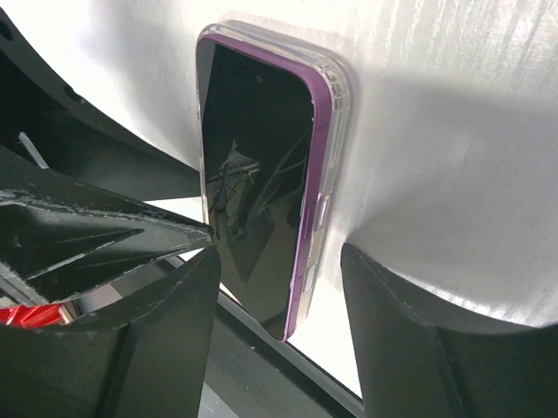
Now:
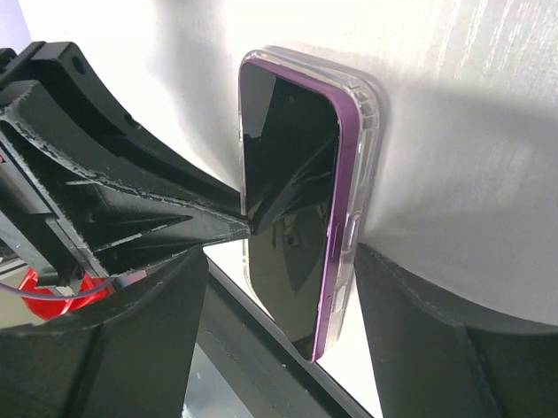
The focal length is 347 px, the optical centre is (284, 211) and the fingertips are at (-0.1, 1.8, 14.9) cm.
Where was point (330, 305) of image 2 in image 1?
[301, 285]
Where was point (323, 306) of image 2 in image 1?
[295, 287]
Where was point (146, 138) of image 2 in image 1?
[91, 113]
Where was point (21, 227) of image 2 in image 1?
out of view
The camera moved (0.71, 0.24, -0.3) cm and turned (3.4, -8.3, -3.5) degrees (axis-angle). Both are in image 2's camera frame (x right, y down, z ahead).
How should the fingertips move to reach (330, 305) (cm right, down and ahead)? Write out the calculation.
Match in image 1: (301, 285)
Lens distortion: small
Without the rotation = (301, 285) rotated by (-3.4, 8.3, 3.5) degrees = (347, 311)
Parallax in x = 347 - 330 = 17 px
Pixels from centre = 347 - 284 = 63 px
Depth = (focal length * move right - pixels from centre * move ahead) / parallax = (347 * 0.71 - 63 * (-0.3)) / 17 = (246.37 - (-18.9)) / 17 = 265.27 / 17 = 15.6 cm
Right of the camera = (x - centre x) * depth / focal length = (330 - 284) * 15.6 / 347 = 2.1 cm
Down from the camera = (y - centre y) * depth / focal length = (305 - 211) * 15.6 / 347 = 4.2 cm
From the fingertips = (right, down, depth) - fingertips = (2.1, 4.2, 15.6) - (-0.1, 1.8, 14.9) = (2.2, 2.4, 0.7) cm
Is that point where the fingertips would close? no
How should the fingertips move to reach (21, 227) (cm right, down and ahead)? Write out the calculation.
Match in image 1: out of view, so can't triangulate
Depth by eye ~ 14.3 cm
Right of the camera ~ -11.0 cm
Down from the camera ~ 0.6 cm
From the fingertips = (right, down, depth) - fingertips = (-11.0, 0.6, 14.3) - (-0.1, 1.8, 14.9) = (-10.9, -1.2, -0.6) cm
Is that point where the fingertips would close? no
